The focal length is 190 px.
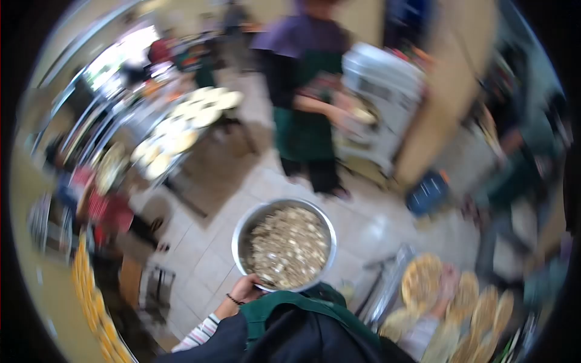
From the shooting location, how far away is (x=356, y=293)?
113.2 cm

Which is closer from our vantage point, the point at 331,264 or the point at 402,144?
the point at 331,264

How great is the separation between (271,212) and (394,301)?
1.685ft

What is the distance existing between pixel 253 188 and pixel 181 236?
2.729 ft

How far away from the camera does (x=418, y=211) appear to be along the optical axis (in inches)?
46.48

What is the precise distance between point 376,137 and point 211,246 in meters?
1.541

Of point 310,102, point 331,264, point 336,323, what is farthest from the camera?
point 310,102

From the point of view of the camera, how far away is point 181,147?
1008mm

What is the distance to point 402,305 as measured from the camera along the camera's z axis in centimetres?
45.7

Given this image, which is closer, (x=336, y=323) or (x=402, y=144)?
(x=336, y=323)

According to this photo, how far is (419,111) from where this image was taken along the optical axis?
2.775 feet

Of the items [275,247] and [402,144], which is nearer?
[275,247]

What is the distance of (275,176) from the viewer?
156.1 centimetres

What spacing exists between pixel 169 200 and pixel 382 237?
79.95 inches

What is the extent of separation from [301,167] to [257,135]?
1.752 ft

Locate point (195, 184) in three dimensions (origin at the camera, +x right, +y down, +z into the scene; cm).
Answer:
(-93.3, -3.9, 159.5)

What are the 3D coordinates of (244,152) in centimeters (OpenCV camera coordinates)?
(-42.9, -32.1, 155.0)

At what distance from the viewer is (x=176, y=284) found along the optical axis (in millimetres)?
1181

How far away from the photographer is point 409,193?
1231mm

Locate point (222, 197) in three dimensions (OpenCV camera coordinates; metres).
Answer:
(-0.626, 0.071, 1.531)

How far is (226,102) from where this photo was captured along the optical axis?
1.184 meters

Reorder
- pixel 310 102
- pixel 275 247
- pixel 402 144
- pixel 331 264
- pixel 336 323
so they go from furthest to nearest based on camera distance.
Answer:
pixel 402 144, pixel 310 102, pixel 275 247, pixel 331 264, pixel 336 323

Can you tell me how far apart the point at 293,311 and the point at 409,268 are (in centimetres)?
48.9
